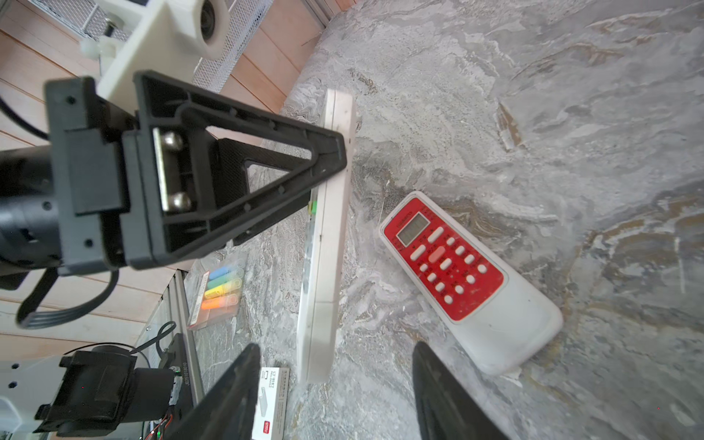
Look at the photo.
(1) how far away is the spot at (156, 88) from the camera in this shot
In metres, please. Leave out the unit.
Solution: 0.091
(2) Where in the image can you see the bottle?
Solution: Not in view.
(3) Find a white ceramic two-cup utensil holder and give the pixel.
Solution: White ceramic two-cup utensil holder not found.
